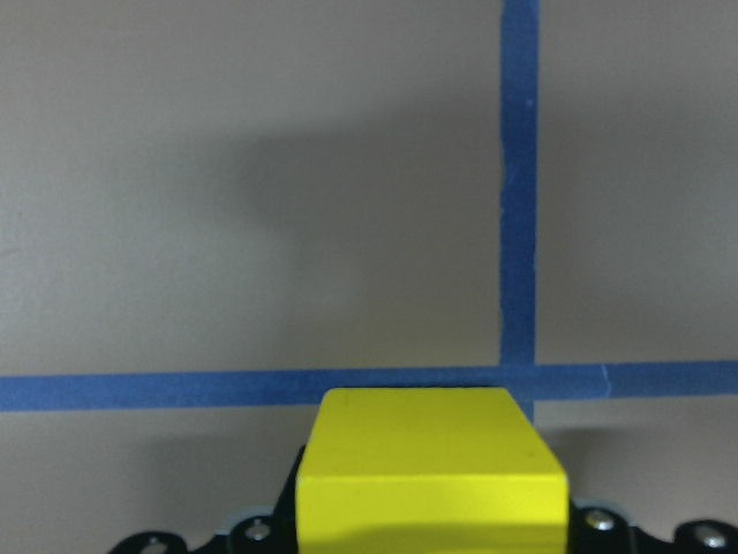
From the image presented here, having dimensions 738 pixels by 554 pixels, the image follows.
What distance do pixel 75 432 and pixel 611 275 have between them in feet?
0.511

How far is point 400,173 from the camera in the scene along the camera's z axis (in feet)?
0.473

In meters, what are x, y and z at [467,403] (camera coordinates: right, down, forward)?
(0.024, 0.032, 0.137)

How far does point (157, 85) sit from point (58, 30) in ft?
0.097

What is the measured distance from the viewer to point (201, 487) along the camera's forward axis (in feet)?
0.498

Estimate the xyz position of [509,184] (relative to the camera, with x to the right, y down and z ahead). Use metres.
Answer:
(0.037, -0.026, 0.145)

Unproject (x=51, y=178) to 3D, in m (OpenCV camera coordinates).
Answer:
(-0.086, -0.027, 0.144)

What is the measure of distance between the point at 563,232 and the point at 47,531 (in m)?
0.168

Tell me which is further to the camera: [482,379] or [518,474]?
[482,379]

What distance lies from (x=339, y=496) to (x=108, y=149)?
0.108 m

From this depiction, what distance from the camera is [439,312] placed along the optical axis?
148 millimetres

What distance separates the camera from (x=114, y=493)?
15.2cm

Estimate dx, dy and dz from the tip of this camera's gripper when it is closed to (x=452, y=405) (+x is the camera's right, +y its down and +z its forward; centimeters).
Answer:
(0.8, -2.5, -2.4)

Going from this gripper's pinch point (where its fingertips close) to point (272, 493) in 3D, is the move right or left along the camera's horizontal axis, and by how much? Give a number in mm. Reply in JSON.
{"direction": "left", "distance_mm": 41}

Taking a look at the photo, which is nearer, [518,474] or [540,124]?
[518,474]

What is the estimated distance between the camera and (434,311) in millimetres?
148

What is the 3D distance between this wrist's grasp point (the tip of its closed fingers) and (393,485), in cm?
6.3

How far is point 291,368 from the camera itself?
0.149 meters

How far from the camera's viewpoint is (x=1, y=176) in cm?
14.3

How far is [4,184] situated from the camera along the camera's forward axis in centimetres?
14.4

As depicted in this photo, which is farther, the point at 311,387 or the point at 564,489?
the point at 311,387

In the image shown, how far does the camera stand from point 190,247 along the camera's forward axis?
14.6cm

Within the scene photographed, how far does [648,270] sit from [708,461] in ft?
0.190

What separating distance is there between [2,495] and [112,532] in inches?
1.29
